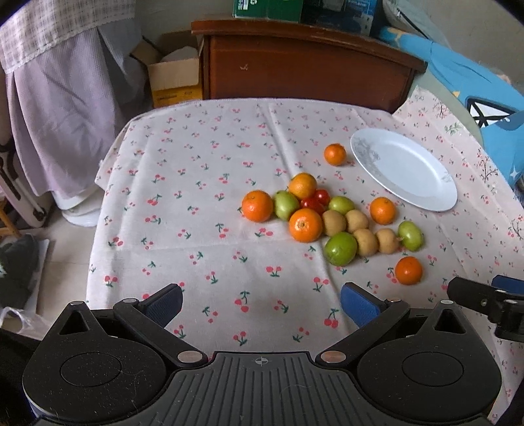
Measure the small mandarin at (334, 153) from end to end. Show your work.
Physical size ≈ 3.2 cm
Endpoints: (331, 143), (339, 166)
Apparent size = √((339 - 331)² + (166 - 143)²) = 24 px
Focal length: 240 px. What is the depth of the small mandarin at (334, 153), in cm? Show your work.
Depth = focal length × physical size / apparent size = 240 × 3.2 / 24 = 32.0 cm
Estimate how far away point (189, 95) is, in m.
0.520
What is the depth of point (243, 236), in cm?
23.8
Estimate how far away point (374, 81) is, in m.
0.414
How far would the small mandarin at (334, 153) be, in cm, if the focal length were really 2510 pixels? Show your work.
Depth = focal length × physical size / apparent size = 2510 × 3.2 / 24 = 334.7 cm
